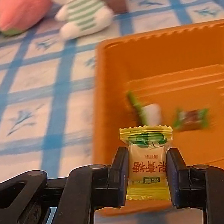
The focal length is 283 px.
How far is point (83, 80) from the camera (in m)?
0.455
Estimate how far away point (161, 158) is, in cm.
14.1
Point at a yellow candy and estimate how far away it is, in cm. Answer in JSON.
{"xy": [147, 158], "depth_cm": 14.2}
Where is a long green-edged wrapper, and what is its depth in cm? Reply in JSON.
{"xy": [137, 108], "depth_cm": 34.3}
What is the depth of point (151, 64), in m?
0.429
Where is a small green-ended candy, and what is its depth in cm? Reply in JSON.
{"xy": [191, 118], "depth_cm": 33.9}
